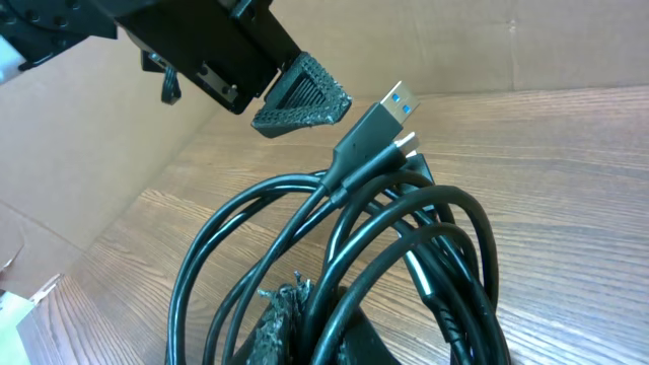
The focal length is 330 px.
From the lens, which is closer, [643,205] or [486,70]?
[643,205]

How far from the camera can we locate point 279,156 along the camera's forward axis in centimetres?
75.3

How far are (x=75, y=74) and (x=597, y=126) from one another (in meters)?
1.056

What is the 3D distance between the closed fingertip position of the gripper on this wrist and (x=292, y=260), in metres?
0.449

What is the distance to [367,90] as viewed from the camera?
2.457 feet

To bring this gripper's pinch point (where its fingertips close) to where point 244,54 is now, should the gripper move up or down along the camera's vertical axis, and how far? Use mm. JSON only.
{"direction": "up", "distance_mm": 122}

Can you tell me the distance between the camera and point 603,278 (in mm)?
334

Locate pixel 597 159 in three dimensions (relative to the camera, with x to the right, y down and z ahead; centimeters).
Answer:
(35.6, -2.7, 42.0)

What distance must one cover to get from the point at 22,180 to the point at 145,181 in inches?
10.77

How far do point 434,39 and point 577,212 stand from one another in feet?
1.172

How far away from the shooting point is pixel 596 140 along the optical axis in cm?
43.7

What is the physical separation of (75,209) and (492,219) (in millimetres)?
951

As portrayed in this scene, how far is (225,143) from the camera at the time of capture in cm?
91.9

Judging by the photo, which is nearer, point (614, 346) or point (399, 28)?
point (614, 346)

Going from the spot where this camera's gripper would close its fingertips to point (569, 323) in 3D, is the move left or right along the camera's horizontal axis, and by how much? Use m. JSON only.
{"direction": "right", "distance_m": 0.245}

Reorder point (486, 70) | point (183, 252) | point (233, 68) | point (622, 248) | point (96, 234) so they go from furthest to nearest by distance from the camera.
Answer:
point (96, 234)
point (183, 252)
point (486, 70)
point (622, 248)
point (233, 68)

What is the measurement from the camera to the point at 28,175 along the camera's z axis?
0.761m

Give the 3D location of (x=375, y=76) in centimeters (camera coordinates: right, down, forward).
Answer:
(11.6, -22.4, 70.6)

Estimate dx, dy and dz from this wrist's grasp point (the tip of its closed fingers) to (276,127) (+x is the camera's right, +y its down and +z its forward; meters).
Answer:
(-0.031, -0.071, 0.130)

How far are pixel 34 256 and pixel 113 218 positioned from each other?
0.600 ft

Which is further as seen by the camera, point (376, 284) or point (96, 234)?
point (96, 234)

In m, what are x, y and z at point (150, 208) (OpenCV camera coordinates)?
(-0.452, 0.073, 0.864)

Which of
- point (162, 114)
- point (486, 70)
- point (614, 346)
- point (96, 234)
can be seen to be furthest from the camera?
point (162, 114)

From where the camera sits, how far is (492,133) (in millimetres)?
525

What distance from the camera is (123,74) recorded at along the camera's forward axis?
2.868 feet

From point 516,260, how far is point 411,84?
0.412m

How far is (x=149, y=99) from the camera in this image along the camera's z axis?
3.095 ft
